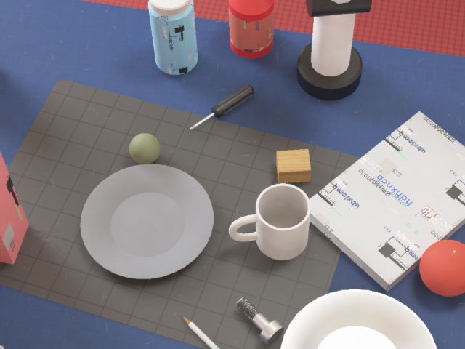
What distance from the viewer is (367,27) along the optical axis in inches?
100.65

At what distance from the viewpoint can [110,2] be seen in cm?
262.5

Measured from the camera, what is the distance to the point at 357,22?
256.7cm

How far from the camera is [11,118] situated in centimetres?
137.7

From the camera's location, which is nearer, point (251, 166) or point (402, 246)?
point (402, 246)

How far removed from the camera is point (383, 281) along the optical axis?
1206 mm

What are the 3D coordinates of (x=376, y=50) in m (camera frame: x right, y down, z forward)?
(0.216, -0.186, 1.433)

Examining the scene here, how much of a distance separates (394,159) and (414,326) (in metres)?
0.244

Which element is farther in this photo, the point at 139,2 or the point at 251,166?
the point at 139,2

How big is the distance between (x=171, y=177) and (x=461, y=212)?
38.9 centimetres

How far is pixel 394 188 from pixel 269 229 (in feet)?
0.650

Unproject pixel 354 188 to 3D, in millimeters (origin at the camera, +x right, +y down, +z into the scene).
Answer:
(163, 19, 1274)

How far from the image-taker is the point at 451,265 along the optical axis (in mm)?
1161

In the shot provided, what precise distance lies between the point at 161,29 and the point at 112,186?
230 millimetres

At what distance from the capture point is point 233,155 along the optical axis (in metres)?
1.333

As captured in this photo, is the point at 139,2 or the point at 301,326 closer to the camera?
the point at 301,326

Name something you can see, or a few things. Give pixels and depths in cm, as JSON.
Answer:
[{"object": "book", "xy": [395, 201], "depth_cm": 126.2}, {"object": "screwdriver", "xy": [229, 103], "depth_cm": 136.0}]

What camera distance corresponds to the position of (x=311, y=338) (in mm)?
1171
